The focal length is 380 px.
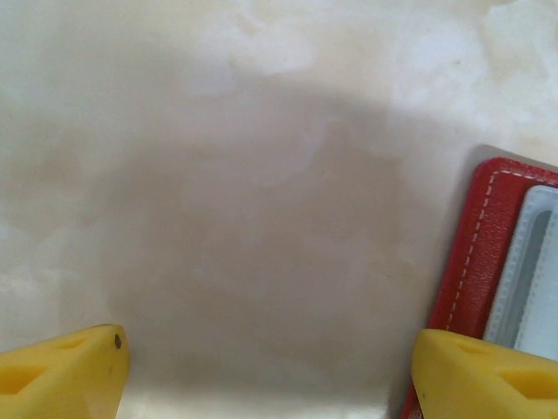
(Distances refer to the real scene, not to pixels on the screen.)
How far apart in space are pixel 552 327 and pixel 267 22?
102 mm

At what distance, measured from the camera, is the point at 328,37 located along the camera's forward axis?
8.7 centimetres

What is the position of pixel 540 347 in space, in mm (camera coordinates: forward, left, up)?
(96, -66, -35)

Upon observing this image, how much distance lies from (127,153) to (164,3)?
36 mm

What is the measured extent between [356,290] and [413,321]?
17 millimetres

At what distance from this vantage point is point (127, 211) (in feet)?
0.296

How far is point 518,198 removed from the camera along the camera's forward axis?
0.092 metres

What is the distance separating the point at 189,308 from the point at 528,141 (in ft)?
0.306

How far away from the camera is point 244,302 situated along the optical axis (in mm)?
95

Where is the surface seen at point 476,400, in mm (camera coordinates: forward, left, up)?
(68, -35, -34)

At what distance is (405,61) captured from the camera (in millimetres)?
89

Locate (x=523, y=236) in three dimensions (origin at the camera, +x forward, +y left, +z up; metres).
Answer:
(0.092, -0.059, -0.007)

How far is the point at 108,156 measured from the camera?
8.8 centimetres

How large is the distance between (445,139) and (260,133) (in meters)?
0.045

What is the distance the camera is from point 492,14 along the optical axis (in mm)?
89

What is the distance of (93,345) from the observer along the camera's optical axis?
7.7 cm

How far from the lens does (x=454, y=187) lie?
0.093 metres
